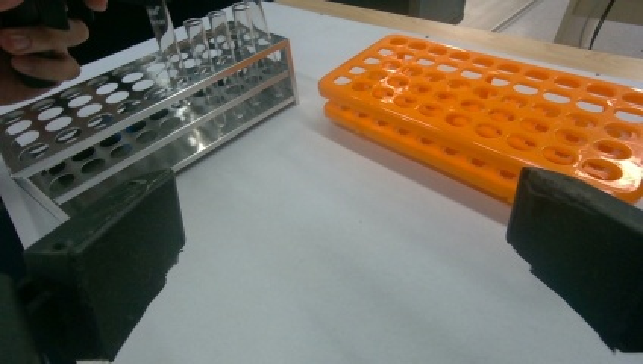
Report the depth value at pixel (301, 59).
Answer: about 44.6 cm
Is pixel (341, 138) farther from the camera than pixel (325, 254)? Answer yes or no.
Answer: yes
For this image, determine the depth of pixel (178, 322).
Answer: about 20.6 cm
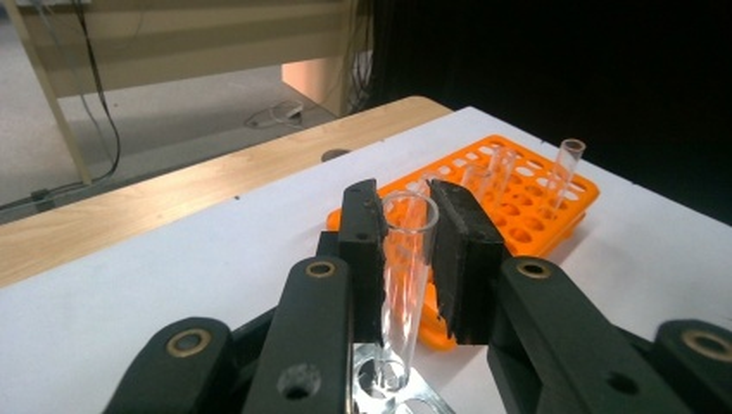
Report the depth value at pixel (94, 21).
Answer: about 112.3 cm
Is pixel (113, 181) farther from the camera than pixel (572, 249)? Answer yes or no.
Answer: yes
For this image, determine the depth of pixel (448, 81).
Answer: about 136.0 cm
